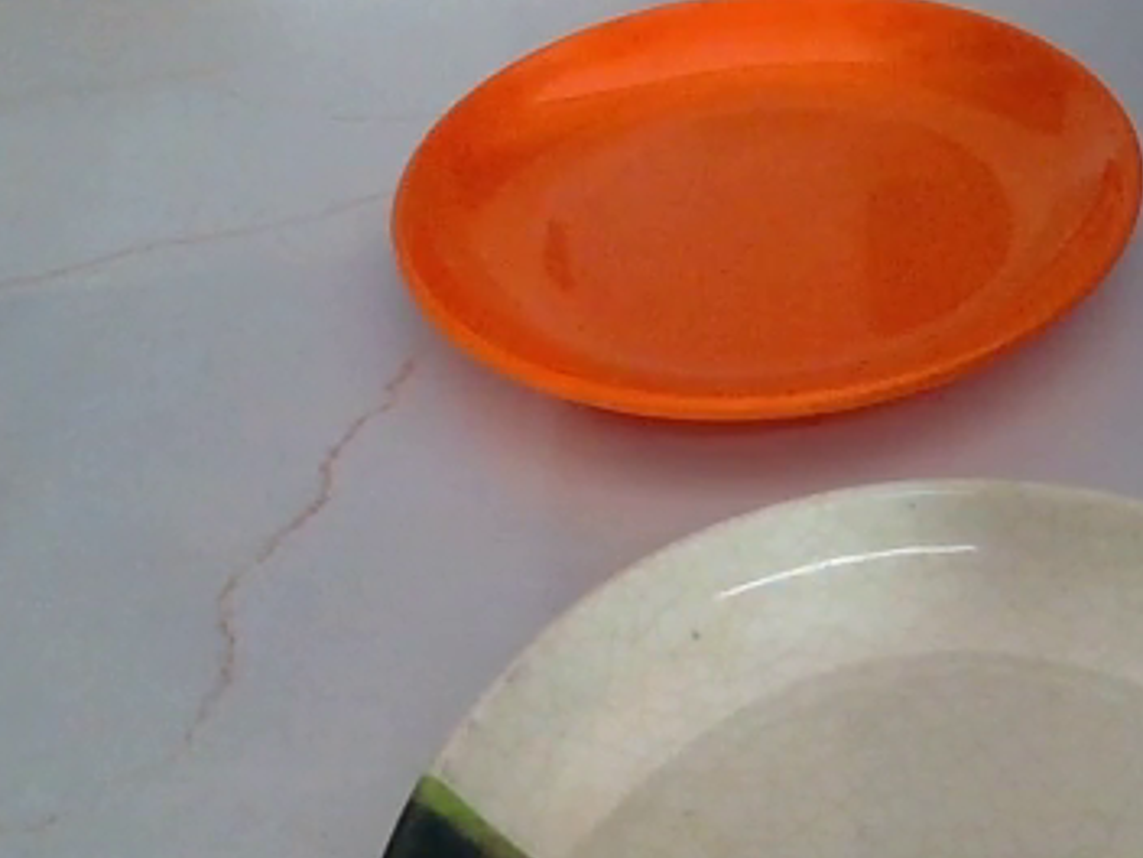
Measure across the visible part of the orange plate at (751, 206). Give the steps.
Real span ≈ 14.8 cm
Edges: (394, 204), (1138, 204)
Span in pixels = 1138 - 394 = 744 px
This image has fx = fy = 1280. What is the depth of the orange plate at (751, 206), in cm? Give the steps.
Distance from the camera = focal length · real span / span in pixels = 1280 · 14.8 / 744 = 25.5 cm
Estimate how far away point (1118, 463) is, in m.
0.219
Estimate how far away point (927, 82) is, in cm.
29.5
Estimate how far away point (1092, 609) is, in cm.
18.7
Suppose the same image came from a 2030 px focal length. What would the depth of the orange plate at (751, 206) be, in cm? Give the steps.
Distance from the camera = focal length · real span / span in pixels = 2030 · 14.8 / 744 = 40.4 cm
